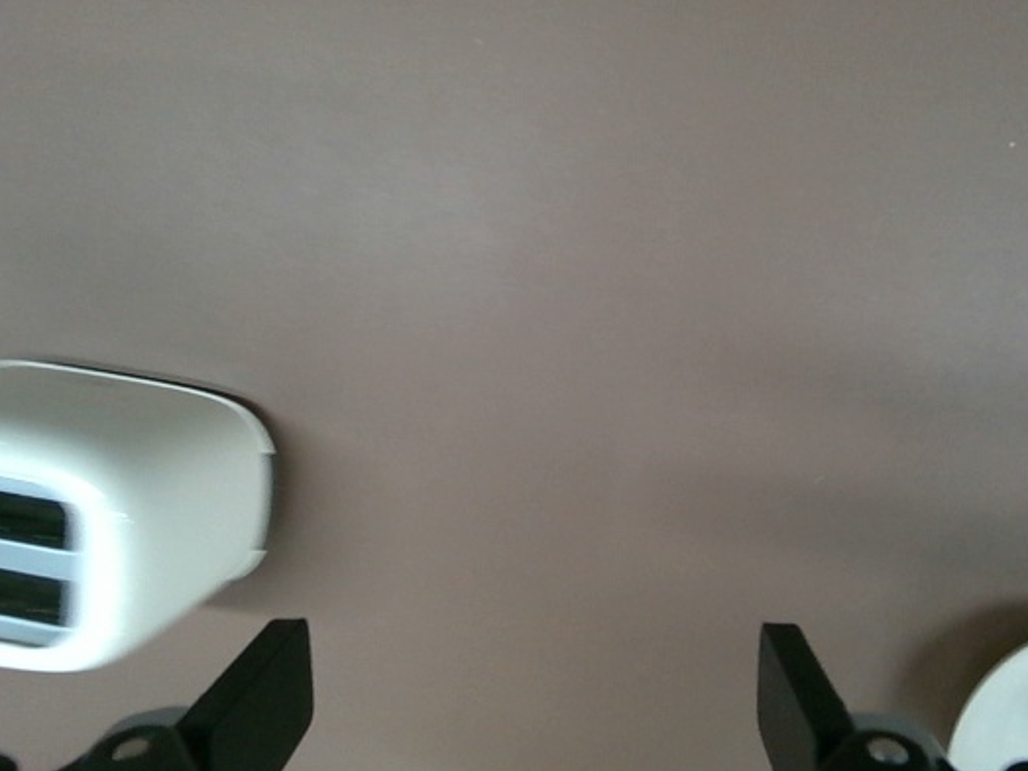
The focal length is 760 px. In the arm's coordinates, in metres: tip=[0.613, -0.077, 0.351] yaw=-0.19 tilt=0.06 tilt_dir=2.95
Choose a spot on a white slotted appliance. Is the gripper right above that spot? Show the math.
White slotted appliance: pixel (105, 510)
Spot straight below the gripper: (600, 425)
Gap right in the image ≈ -0.241 m
Gap up in the image ≈ -0.018 m
Image right, in the arm's axes = (cos(yaw), sin(yaw)) = (cos(-0.19), sin(-0.19)) = (0.982, -0.189)
Image up, in the arm's axes = (-sin(yaw), cos(yaw)) = (0.189, 0.982)
Move = gap right × image right + gap up × image up = -0.241 × (0.982, -0.189) + (-0.018) × (0.189, 0.982) = (-0.240, 0.028) m
Target = tip + move = (0.613, -0.077) + (-0.240, 0.028) = (0.373, -0.049) m
Length of the move = √((-0.240)² + 0.028²) = 0.242 m
Lined up (within 0.02 m)? 0.242 ≥ 0.02, so no
